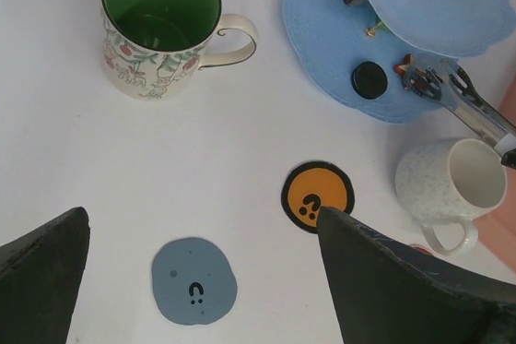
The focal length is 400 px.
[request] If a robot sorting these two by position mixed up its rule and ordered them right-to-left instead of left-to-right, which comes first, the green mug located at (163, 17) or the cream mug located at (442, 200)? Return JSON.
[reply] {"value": "the cream mug"}
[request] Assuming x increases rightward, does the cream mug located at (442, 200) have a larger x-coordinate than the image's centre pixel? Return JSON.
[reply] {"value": "yes"}
